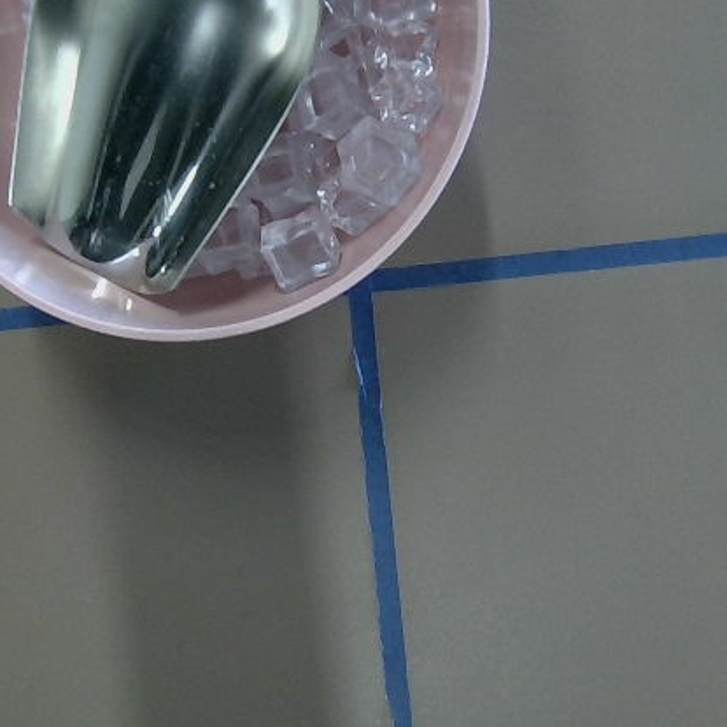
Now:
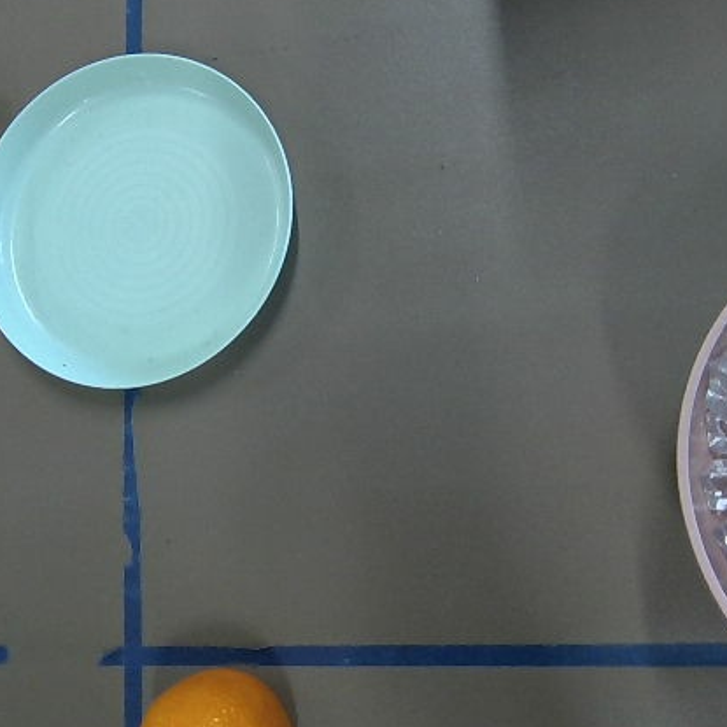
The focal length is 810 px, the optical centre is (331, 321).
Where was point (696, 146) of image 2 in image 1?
out of view
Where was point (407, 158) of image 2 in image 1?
out of view
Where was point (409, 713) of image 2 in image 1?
out of view
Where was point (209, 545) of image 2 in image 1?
out of view
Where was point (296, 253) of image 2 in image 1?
out of view
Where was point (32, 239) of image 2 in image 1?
out of view
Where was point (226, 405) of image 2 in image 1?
out of view
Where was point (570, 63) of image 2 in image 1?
out of view
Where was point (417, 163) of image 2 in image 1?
out of view
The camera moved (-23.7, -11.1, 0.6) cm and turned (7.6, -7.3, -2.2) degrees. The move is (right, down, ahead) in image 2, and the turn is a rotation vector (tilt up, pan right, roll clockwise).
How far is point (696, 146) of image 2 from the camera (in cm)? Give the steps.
In image 1: out of view, so can't triangulate
Depth by eye ≈ 40.4 cm
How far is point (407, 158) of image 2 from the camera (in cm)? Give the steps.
In image 1: out of view, so can't triangulate
Depth by eye ≈ 43.5 cm
